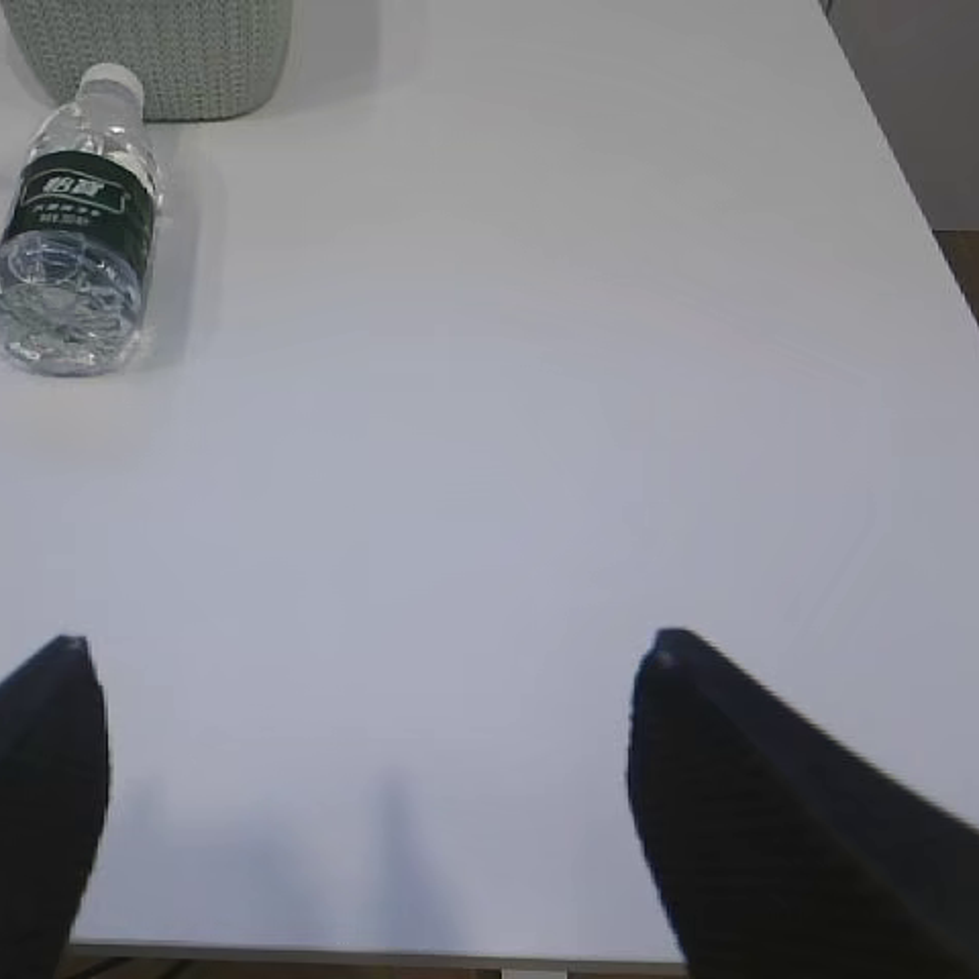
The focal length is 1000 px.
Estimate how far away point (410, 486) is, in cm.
40.1
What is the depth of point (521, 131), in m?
0.552
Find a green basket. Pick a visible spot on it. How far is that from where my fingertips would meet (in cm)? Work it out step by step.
Where the fingertips would meet: pixel (364, 661), depth ≈ 12.1 cm
Green basket: pixel (149, 45), depth ≈ 50.1 cm
Ahead = object depth − fingertip depth = 50.1 − 12.1 = 38.0 cm
Right of the fingertips ≈ -11.0 cm
Down from the fingertips ≈ -22.7 cm
Total distance = √(ahead² + right² + down²) = √(38.0² + (-11.0)² + (-22.7)²) = 45.6 cm
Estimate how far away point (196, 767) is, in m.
0.329
